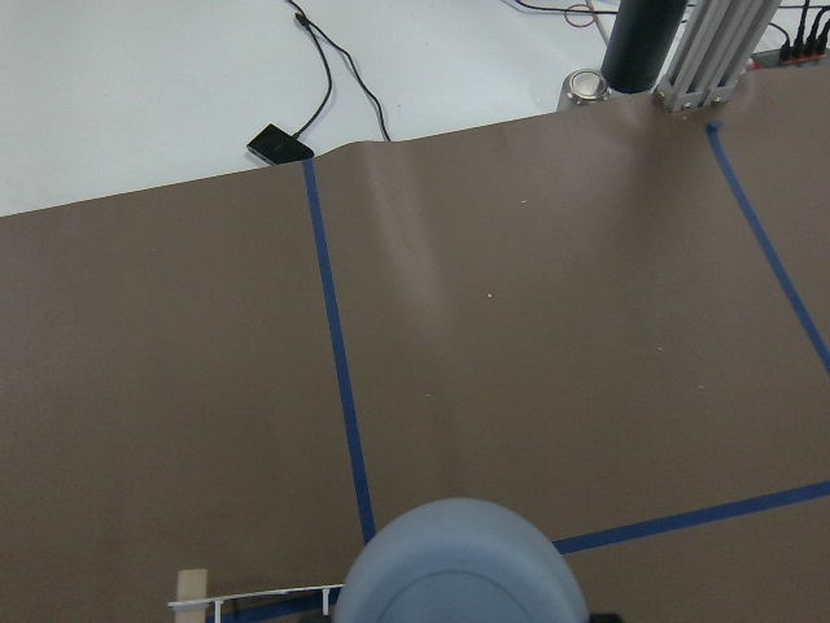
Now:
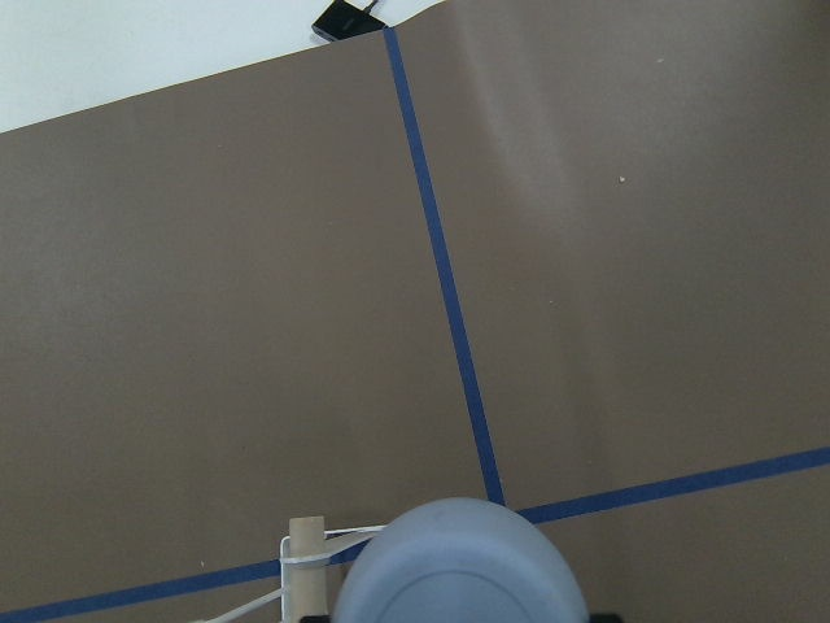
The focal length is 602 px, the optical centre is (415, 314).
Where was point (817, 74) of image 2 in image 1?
[643, 219]
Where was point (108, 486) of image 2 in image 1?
[23, 555]
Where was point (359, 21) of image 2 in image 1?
[288, 145]
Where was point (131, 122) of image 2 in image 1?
[76, 225]
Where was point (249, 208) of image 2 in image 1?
[176, 305]
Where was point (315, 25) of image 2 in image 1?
[250, 145]
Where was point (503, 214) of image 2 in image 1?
[393, 320]
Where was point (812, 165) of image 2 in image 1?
[637, 291]
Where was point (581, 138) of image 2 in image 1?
[459, 260]
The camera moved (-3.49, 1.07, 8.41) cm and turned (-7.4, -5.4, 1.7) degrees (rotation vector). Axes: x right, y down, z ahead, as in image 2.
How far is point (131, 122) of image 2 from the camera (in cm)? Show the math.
In image 1: (76, 225)
Lens distortion: small
With the camera's turn undone = (76, 225) rotated by (7.4, 5.4, -1.7) degrees = (136, 159)
Parallax in y = 159 - 122 = 37 px
Pixels from centre = 159 - 314 = -155 px
Depth = (focal length * move down - pixels from centre * move ahead) / parallax = (602 * 1.07 - (-155) * 8.41) / 37 = (644.14 - (-1303.55)) / 37 = 1947.69 / 37 = 52.6 cm
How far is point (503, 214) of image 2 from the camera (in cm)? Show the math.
In image 1: (393, 320)
Lens distortion: small
With the camera's turn undone = (393, 320) rotated by (7.4, 5.4, -1.7) degrees = (449, 242)
Parallax in x = 449 - 503 = -54 px
Pixels from centre = 449 - 415 = 34 px
Depth = (focal length * move right - pixels from centre * move ahead) / parallax = (602 * (-3.49) - 34 * 8.41) / (-54) = (-2100.98 - 285.94) / (-54) = -2386.92 / (-54) = 44.2 cm
